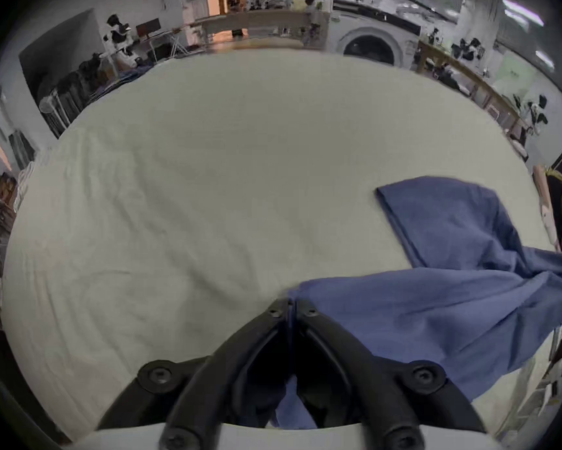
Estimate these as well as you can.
The camera is separated from point (137, 314) by 4.8 inches.
The segment joining point (138, 160) and point (152, 306) has a length of 7.6 inches.
Of point (152, 306) and point (138, 160), the camera is farther from point (138, 160).
The camera sees point (366, 105) at a depth of 10.4 inches.
